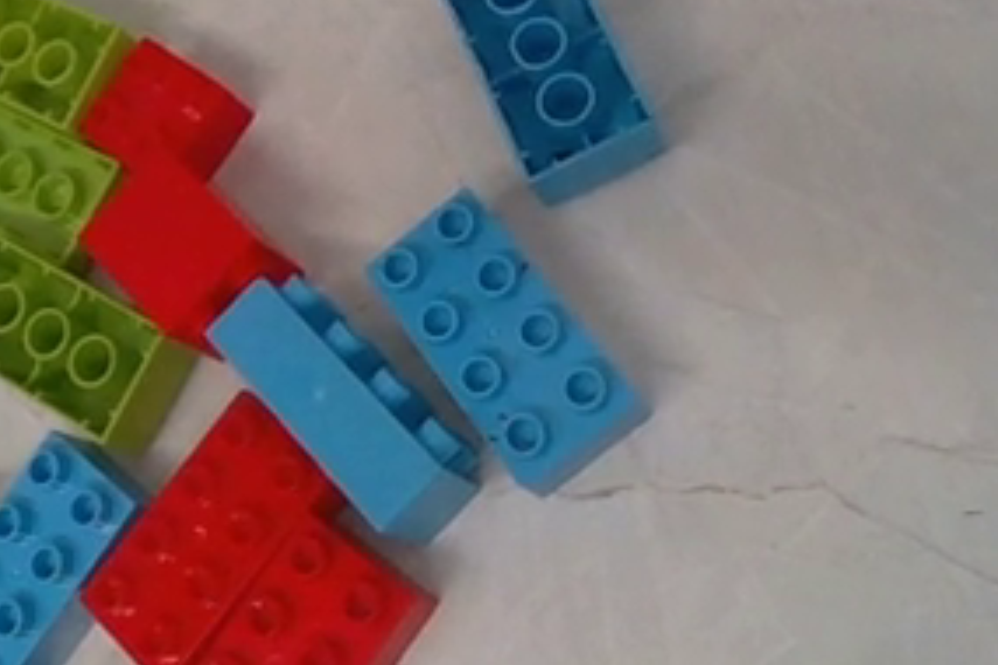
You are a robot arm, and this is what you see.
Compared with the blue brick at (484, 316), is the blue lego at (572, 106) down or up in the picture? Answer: up
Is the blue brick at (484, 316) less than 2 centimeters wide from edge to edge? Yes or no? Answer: no
